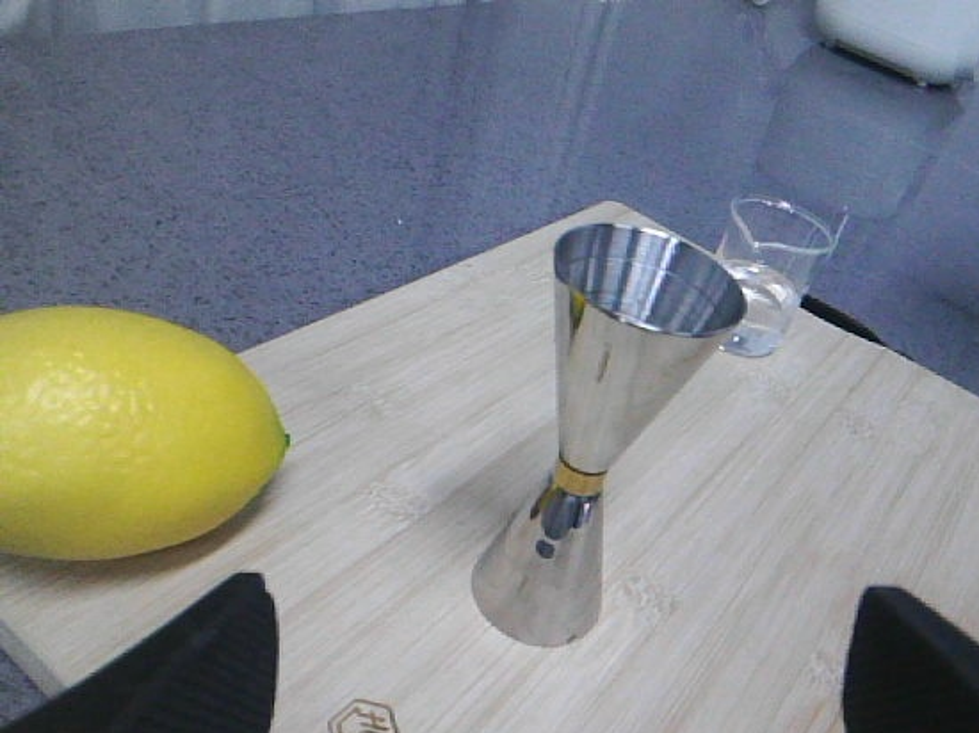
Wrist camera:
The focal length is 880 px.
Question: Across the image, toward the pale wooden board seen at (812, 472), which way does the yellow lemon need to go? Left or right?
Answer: right

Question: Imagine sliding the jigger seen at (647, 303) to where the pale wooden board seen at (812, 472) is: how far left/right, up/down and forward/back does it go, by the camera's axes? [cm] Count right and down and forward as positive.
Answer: 7.9, 5.5, 13.4

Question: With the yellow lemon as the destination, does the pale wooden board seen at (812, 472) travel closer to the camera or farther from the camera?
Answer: closer

